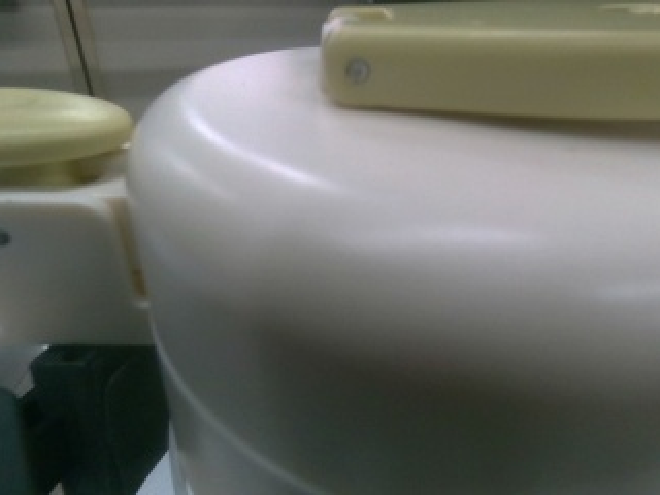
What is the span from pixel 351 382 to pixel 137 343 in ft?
0.12

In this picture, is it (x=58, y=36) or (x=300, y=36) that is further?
(x=300, y=36)

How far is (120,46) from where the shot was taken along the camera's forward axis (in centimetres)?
121.1

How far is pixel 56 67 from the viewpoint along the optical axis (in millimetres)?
1162

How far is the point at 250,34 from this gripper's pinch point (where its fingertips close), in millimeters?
1410

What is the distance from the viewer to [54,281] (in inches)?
2.63

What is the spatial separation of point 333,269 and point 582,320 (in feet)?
0.09

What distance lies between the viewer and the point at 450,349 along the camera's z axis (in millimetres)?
46

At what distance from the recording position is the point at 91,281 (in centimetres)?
6.6

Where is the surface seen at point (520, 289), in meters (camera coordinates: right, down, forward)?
(0.020, 0.004, 0.045)

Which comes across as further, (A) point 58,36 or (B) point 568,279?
(A) point 58,36

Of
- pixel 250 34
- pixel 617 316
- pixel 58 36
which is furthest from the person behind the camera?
pixel 250 34

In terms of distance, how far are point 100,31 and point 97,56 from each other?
0.199 ft

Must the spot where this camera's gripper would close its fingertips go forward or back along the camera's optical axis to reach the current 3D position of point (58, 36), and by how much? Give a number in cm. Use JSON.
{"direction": "forward", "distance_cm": 101.9}

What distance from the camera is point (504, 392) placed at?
0.05 meters

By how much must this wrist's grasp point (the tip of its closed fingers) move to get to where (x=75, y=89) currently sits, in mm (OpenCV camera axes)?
(-674, -416, 1097)

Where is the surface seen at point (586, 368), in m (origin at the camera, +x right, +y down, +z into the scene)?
(0.027, 0.013, 0.044)

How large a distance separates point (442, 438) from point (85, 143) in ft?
0.20

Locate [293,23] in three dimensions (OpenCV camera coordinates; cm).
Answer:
(-10.8, -68.7, 138.4)

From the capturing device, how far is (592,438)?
4.7cm

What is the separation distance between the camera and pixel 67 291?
0.07 metres

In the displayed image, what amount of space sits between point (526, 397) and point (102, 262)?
0.187ft

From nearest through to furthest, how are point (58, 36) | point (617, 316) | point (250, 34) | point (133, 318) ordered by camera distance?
point (617, 316) < point (133, 318) < point (58, 36) < point (250, 34)

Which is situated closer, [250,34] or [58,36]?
[58,36]

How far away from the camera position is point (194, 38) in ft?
4.21
